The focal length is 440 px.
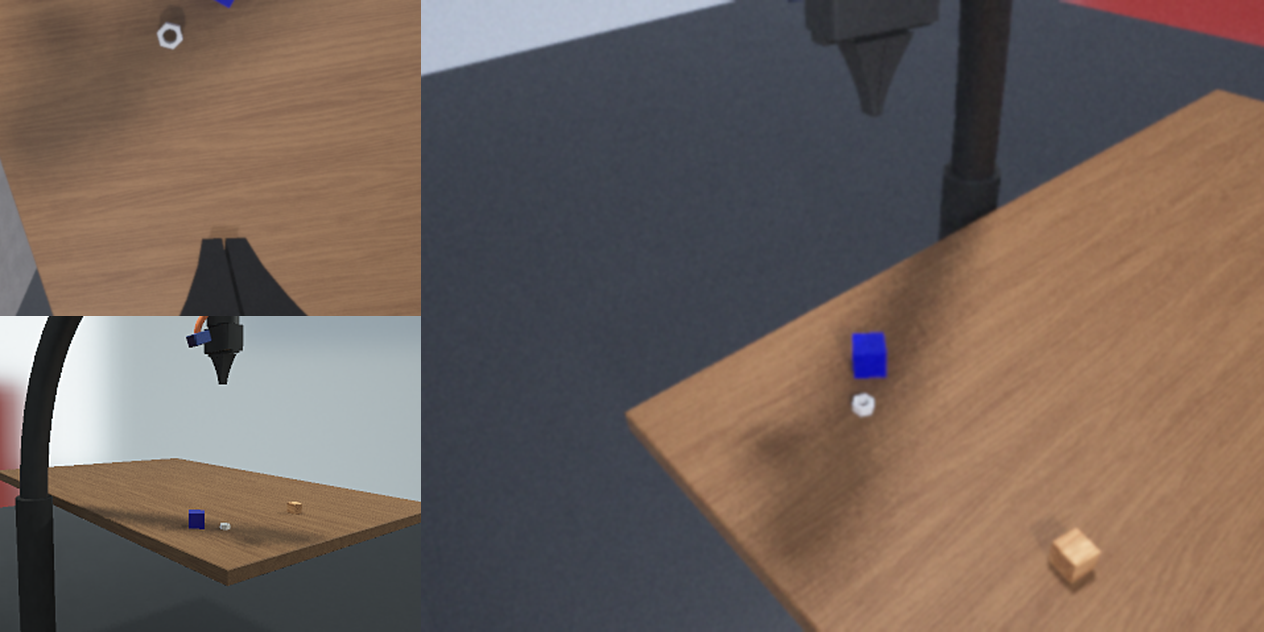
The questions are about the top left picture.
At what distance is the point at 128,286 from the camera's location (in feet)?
1.599

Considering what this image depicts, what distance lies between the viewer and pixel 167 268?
0.480 metres

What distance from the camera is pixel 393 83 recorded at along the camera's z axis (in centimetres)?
40.6

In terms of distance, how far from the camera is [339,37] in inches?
15.09

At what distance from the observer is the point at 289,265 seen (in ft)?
1.600

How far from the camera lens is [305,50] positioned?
386 millimetres

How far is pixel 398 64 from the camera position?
0.398m

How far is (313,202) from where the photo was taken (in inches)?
17.94

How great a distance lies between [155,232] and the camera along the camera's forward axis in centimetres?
45.9
